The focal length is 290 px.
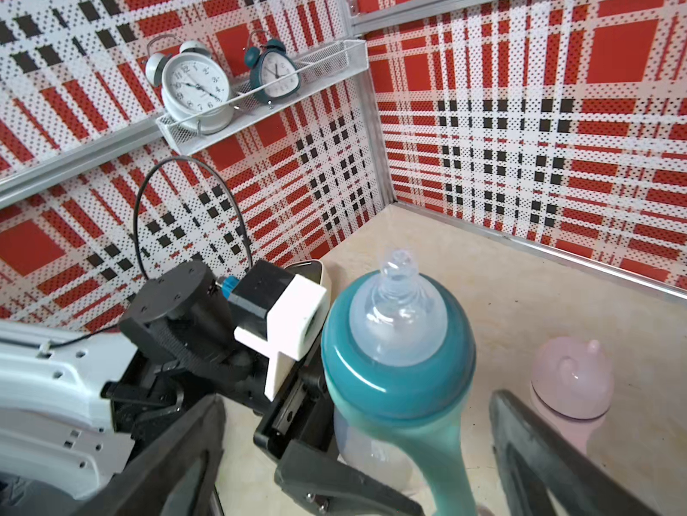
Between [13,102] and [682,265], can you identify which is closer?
[13,102]

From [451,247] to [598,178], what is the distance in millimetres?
301

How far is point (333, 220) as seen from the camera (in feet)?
2.902

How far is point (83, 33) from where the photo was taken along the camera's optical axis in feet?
1.465

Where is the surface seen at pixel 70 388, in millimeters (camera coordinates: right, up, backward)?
(-225, -100, -249)

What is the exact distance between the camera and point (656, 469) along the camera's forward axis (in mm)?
332

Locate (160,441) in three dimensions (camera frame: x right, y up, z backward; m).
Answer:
(-0.046, -0.043, -0.076)

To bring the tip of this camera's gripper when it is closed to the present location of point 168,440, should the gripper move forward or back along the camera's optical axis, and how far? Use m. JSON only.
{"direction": "back", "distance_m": 0.020}

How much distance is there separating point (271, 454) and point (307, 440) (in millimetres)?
23

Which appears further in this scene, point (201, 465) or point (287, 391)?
point (287, 391)

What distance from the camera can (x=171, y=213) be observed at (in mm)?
614

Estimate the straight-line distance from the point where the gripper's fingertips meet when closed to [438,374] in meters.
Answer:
0.032

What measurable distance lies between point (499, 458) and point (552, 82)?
587 mm

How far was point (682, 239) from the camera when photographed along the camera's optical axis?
0.459 meters

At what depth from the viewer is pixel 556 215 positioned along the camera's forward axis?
1.962 ft

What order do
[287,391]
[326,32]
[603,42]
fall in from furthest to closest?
[326,32] → [603,42] → [287,391]

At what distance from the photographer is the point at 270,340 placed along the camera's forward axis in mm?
156

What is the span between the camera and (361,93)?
0.778m

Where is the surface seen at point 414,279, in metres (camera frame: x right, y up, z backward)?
(0.027, -0.007, -0.106)

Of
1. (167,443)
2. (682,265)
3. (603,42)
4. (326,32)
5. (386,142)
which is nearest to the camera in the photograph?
(167,443)

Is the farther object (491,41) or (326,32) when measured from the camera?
(326,32)

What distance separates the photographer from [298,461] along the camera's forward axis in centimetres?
16.6

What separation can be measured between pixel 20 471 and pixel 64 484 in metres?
0.043

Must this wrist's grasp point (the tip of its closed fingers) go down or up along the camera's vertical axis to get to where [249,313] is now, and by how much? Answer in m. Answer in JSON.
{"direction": "up", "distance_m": 0.022}

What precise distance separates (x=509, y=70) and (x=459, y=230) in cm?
34.1

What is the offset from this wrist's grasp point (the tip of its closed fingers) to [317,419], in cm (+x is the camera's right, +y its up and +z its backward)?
(-2.1, -5.1, -9.9)

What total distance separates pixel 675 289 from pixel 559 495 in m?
0.686
